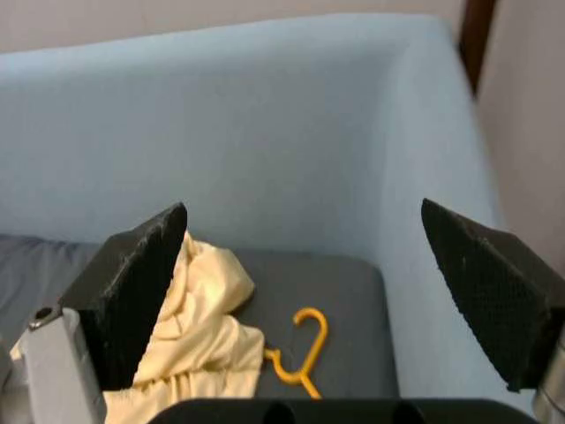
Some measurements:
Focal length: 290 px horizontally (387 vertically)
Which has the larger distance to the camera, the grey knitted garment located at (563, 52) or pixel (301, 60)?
Grey knitted garment not found.
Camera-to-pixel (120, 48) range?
65.5 centimetres.
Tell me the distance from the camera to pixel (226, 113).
61.2 centimetres.
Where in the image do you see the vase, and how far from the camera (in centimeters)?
Vase not visible.
